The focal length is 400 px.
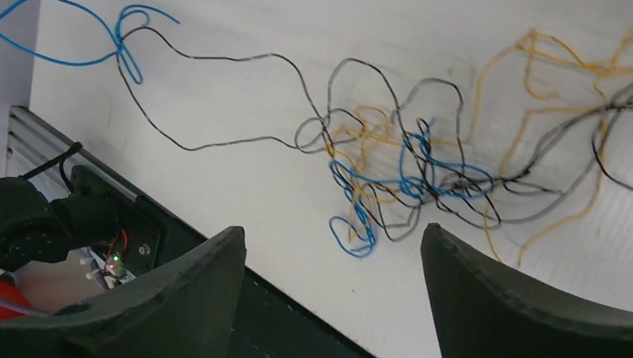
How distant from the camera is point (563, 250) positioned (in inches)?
9.69

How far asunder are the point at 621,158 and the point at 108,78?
1.783ft

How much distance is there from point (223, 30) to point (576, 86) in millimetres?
313

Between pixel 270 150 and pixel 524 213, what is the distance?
0.22m

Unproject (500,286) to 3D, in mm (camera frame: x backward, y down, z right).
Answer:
(-84, 24, 41)

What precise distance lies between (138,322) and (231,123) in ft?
1.13

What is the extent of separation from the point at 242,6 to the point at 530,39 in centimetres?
25.9

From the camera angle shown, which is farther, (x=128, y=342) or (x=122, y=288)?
(x=122, y=288)

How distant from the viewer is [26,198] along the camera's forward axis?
1.404 feet

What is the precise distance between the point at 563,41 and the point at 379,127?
13.5 cm

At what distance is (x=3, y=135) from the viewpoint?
681 millimetres

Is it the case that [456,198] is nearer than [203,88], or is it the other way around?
[456,198]

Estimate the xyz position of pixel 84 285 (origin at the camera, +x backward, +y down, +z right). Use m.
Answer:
(-0.565, 0.150, -0.326)

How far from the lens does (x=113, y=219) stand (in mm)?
502

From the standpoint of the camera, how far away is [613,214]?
230 mm

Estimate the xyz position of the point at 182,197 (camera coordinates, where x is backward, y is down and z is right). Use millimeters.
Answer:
(-452, 21, -150)

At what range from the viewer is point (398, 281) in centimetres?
31.3

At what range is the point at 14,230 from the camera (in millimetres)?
405

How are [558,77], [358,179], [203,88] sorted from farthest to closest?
[203,88] → [358,179] → [558,77]

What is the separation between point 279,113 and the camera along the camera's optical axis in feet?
1.20

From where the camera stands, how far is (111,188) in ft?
1.69

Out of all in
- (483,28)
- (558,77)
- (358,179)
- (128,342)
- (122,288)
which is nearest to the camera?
(128,342)

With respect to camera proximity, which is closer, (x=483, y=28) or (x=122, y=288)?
(x=122, y=288)
